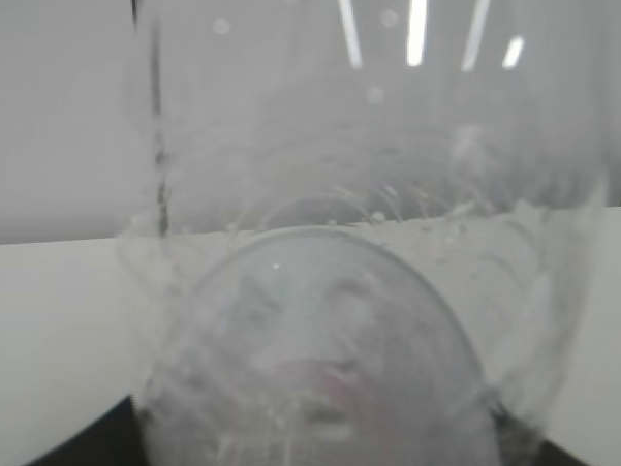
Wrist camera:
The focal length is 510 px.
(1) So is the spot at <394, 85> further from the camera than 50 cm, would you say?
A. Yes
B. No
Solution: B. No
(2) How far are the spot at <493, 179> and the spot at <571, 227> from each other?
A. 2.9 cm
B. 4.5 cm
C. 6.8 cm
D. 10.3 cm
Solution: C. 6.8 cm
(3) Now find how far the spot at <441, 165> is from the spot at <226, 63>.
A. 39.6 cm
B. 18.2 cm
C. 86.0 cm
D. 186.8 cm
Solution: B. 18.2 cm
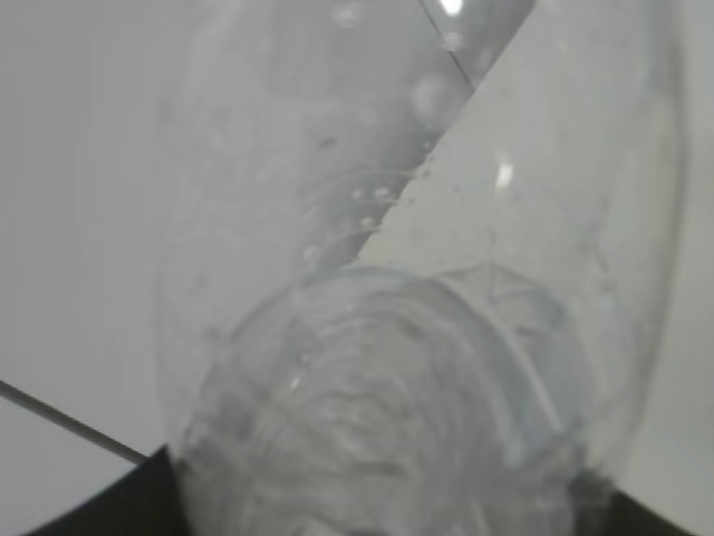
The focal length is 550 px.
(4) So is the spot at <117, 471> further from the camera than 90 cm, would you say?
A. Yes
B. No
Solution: B. No
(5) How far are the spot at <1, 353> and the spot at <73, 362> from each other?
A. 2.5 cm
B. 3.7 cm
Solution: B. 3.7 cm
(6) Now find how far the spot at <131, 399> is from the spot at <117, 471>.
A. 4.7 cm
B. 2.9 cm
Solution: A. 4.7 cm
